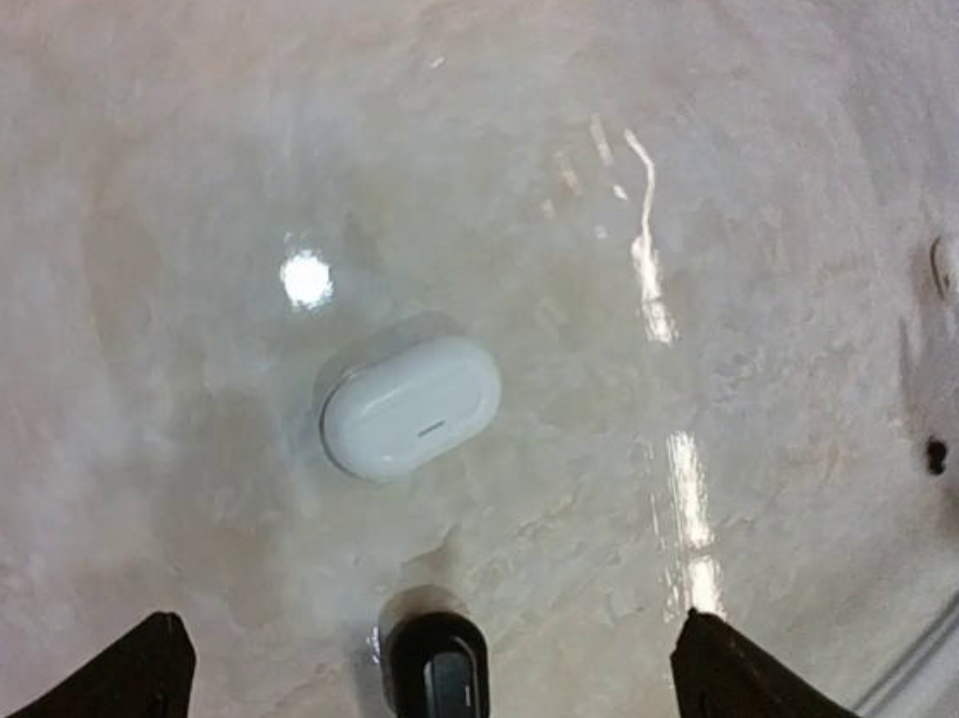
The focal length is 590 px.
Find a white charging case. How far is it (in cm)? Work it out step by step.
Pixel: (421, 401)
Edges: (329, 452), (492, 361)
Span in the image = sqrt((492 - 329)**2 + (452 - 361)**2) = 187 px
True span ~ 7.0 cm
Distance = focal length * true span / span in the image = 590 * 7.0 / 187 = 22.1 cm
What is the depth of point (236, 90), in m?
0.21
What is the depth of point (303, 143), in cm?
21.8
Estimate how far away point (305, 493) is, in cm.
21.7
